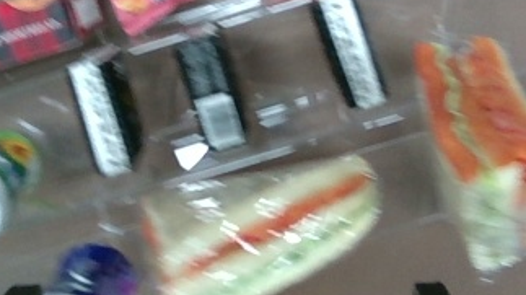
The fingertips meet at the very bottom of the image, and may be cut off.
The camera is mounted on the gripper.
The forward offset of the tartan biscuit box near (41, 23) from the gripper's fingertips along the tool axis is 266 mm.
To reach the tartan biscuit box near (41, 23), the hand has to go left.
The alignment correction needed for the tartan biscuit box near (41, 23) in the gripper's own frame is 145 mm to the left and 53 mm up.
